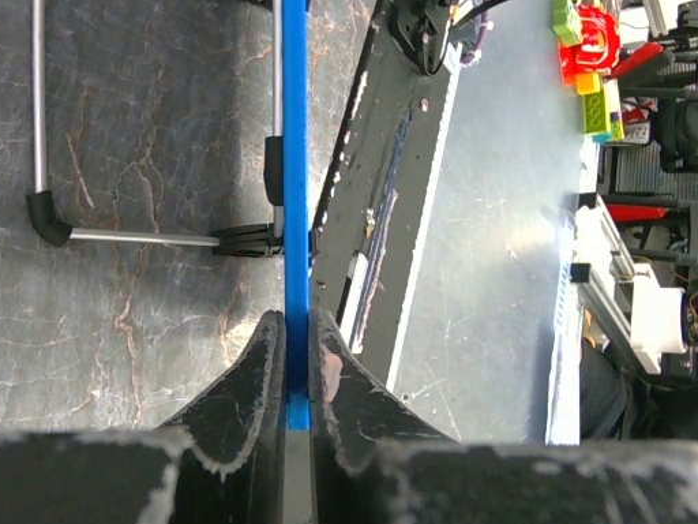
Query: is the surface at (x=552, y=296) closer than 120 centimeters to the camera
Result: yes
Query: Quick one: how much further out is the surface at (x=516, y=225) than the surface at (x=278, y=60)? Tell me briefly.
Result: Around 31.9 centimeters, I think.
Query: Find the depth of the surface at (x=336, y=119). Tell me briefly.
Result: 42.2 centimeters from the camera.
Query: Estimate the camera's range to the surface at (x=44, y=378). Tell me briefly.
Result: That's 24.6 centimeters.
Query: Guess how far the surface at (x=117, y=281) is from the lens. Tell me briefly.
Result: Approximately 27.6 centimeters.
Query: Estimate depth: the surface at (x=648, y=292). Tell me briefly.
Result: The surface at (x=648, y=292) sits about 105.7 centimeters away.
